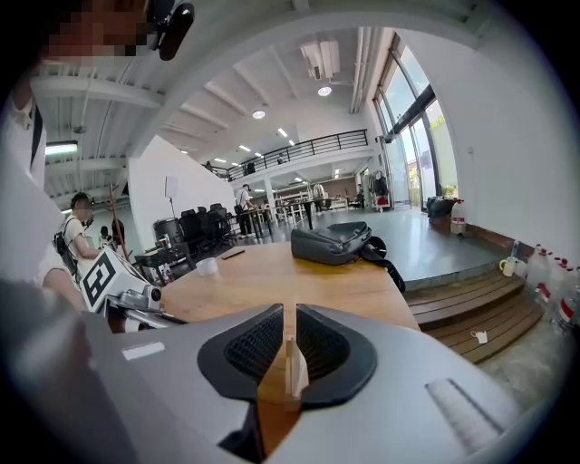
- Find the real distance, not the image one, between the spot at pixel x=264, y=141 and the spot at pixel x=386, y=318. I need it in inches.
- ~262.2 inches
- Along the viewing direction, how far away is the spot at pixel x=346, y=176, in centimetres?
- ~551.1 centimetres
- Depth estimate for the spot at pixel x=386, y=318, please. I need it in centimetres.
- ~22.6 centimetres
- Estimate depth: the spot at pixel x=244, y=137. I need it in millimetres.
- ~4916 millimetres
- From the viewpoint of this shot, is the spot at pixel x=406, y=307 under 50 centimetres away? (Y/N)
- Y
